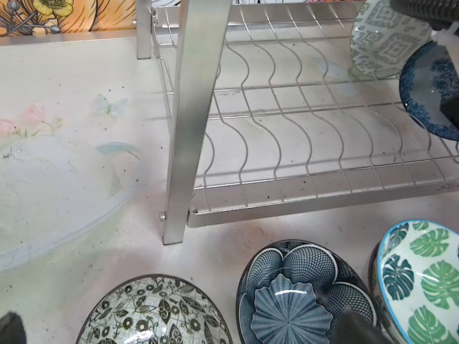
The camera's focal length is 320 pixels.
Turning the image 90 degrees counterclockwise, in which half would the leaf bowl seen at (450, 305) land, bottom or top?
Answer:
Top
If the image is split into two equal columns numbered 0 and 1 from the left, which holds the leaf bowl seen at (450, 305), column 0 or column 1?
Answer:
Column 1
